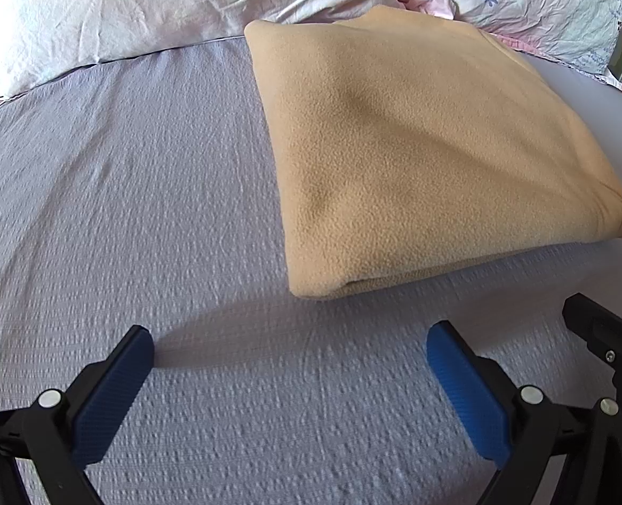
Find a lilac textured sheet. Give the pixel, then the depth in cm. (Use None if it's out of view.)
=> (x=91, y=221), 14 centimetres
what depth is the point at (x=137, y=270) at
Round it.
=> 13 centimetres
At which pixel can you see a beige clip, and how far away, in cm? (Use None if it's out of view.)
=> None
Is there a tan fleece garment in this image? Yes or no?
=> yes
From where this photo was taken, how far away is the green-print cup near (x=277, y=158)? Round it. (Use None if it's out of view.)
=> None
The point at (x=324, y=76) from the point at (x=453, y=289), distance? Round it.
=> 11 centimetres
